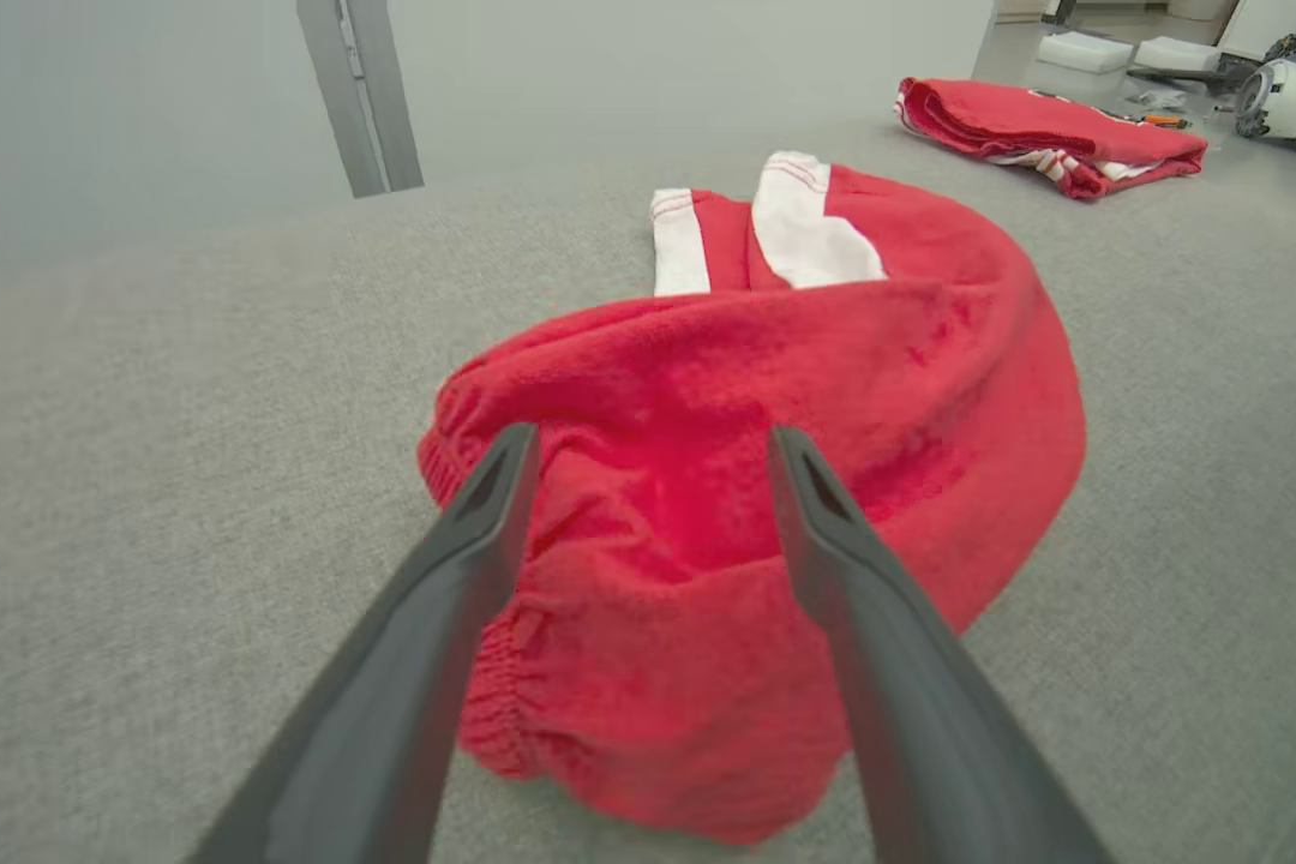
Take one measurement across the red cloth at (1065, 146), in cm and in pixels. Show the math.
Actual span ≈ 20.6 cm
Edges: (898, 100), (1169, 176)
Apparent span = √((1169 − 898)² + (176 − 100)²) = 281 px
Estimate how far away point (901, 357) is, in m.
0.140
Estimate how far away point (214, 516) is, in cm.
17.3
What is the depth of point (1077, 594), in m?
0.171
